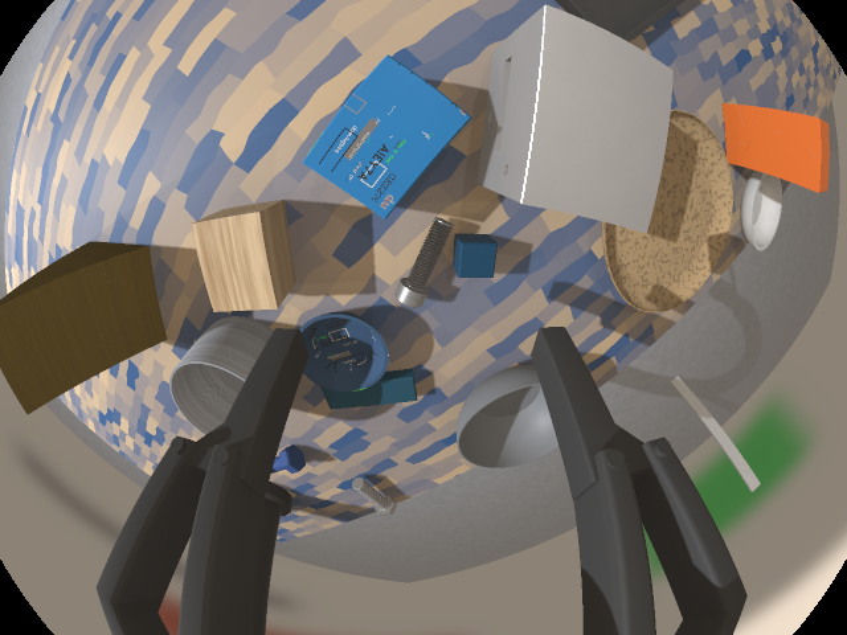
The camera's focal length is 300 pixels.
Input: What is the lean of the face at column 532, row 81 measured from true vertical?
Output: 1°.
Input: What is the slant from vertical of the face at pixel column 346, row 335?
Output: 90°.
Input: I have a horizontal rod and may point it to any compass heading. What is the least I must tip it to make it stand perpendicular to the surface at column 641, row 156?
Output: 90°.
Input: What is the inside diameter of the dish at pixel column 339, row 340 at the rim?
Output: 2.3 inches.
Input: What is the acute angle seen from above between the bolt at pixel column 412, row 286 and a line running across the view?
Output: 67°.
